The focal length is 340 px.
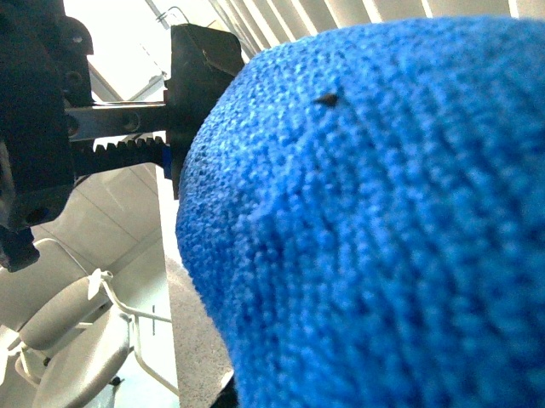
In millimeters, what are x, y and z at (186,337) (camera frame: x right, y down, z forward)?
(-143, 215, 558)

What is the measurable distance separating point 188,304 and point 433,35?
62.4 centimetres

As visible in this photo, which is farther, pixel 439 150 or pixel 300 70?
pixel 300 70

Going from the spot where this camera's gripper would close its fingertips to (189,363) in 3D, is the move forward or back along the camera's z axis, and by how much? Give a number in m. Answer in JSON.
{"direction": "forward", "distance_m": 0.411}

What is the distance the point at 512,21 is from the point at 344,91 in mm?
30

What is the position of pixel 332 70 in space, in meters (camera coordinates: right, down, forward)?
(0.012, -0.028, 0.068)

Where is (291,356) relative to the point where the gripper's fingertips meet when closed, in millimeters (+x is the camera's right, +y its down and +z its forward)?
(-5, 3, -43)

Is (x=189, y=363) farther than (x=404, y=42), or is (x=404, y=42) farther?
(x=189, y=363)

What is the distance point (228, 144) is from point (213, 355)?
1.578 feet

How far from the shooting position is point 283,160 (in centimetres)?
6.5

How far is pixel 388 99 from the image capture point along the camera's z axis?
55 mm

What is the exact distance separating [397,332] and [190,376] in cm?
52.0

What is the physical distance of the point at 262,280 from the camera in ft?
0.210

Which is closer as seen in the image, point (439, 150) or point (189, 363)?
point (439, 150)

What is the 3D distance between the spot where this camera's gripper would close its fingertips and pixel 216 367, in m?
0.437

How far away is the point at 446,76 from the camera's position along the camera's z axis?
0.174 feet

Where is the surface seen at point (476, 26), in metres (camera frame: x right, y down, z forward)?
(0.036, -0.032, 0.059)

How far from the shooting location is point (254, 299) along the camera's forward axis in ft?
0.213

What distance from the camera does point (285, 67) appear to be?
8.3 cm

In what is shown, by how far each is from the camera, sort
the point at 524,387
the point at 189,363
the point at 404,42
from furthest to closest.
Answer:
1. the point at 189,363
2. the point at 404,42
3. the point at 524,387

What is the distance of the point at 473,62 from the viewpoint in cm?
5.3

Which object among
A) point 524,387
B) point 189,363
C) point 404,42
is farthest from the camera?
point 189,363

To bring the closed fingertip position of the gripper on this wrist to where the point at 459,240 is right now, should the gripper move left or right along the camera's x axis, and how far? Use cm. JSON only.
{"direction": "right", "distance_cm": 1.6}

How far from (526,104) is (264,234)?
45 mm

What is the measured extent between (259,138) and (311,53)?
25 millimetres

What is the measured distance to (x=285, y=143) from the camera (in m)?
0.066

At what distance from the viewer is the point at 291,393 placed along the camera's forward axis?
0.055 metres
